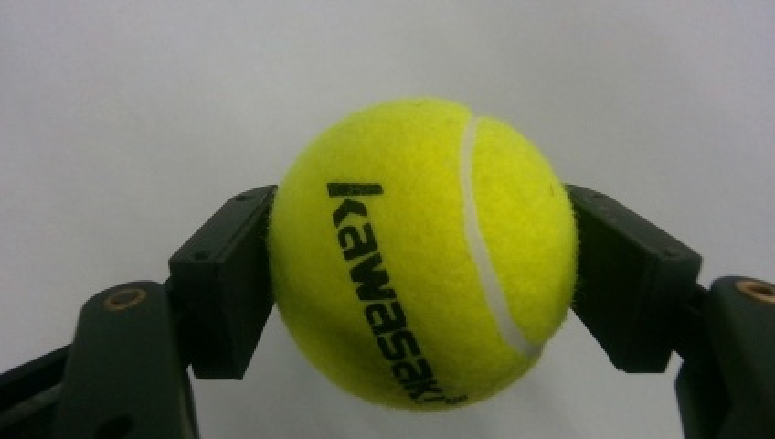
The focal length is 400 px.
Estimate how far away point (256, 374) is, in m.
0.150
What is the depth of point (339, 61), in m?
0.156
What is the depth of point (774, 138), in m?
0.157
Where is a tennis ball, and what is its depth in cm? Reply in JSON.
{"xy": [423, 227], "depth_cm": 6.7}
